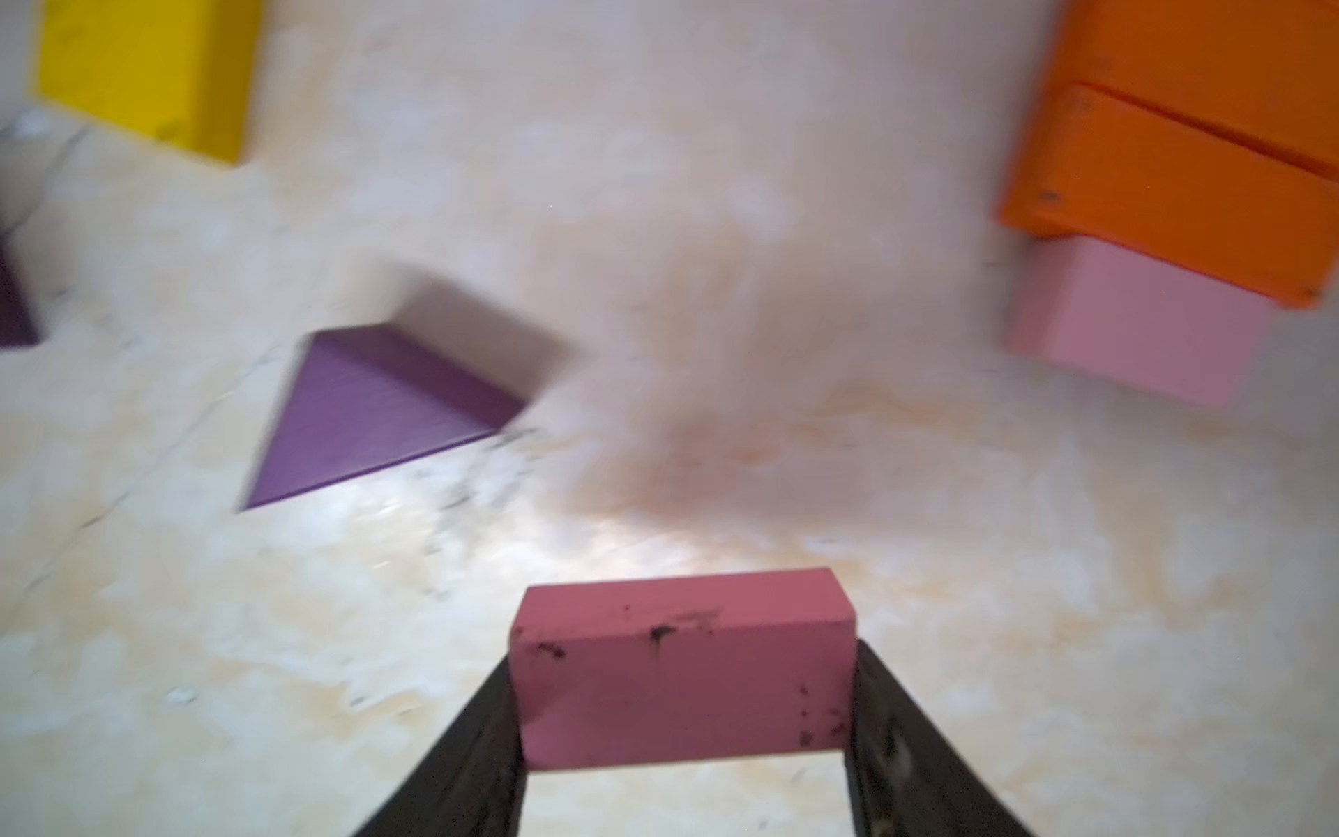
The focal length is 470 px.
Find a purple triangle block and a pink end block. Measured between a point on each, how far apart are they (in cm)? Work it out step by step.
Purple triangle block: at (383, 405), depth ~ 10.1 cm
Pink end block: at (704, 667), depth ~ 8.5 cm
Difference in the image plane ~ 8.1 cm
Depth difference = 10.1 - 8.5 = 1.6 cm
Straight-line distance = sqrt(difference in the image plane**2 + depth difference**2) = sqrt(8.1**2 + 1.6**2) = 8.3 cm
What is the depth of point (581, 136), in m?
0.120
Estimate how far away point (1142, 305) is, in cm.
12.9
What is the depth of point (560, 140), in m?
0.120
